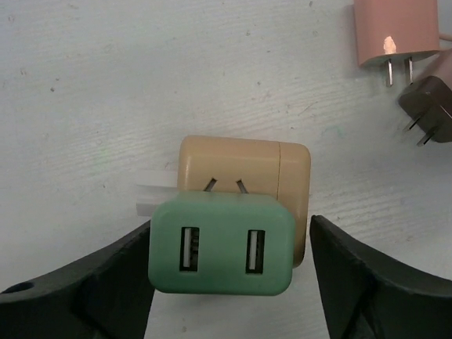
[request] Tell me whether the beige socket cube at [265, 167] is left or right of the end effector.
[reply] right
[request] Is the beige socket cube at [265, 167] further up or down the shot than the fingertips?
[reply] up
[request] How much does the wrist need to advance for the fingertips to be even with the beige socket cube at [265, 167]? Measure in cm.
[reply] 0.7
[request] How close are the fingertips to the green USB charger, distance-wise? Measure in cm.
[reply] 6.5
